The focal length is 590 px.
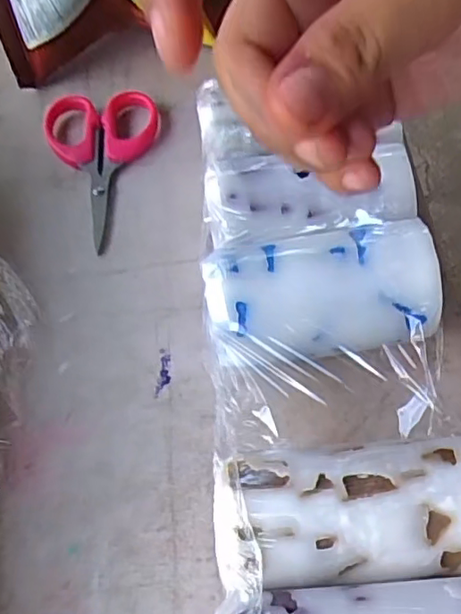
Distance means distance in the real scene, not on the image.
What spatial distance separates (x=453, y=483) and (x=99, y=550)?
142mm

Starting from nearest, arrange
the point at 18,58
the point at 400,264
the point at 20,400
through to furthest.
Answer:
the point at 400,264 → the point at 20,400 → the point at 18,58

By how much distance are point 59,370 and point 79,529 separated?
78 millimetres

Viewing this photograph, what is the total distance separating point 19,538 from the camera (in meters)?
0.238

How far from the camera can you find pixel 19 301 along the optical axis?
0.312 metres

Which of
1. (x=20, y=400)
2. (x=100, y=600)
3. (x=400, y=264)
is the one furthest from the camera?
(x=20, y=400)

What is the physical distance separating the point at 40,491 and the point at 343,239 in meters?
0.162

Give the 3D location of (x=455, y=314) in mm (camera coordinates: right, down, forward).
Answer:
(112, 3, 285)

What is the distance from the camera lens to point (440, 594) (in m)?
0.160

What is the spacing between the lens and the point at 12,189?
0.367 metres

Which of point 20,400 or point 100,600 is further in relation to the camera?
point 20,400

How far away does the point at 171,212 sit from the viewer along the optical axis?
13.17 inches

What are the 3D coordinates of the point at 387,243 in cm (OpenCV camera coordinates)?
(6.6, -2.5, 24.7)

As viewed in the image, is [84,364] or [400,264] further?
[84,364]

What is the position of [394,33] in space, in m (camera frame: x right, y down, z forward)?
(0.042, -0.065, 0.157)

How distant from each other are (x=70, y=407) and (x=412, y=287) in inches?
6.19

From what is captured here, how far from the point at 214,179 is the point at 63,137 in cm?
15.5

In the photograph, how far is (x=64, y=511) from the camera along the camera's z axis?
24.4 centimetres

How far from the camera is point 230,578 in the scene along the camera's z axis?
18.1 centimetres

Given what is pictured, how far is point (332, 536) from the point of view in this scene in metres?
0.176

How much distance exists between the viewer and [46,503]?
9.72 inches

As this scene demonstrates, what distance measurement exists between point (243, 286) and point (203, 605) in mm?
125

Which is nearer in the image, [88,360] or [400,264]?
[400,264]
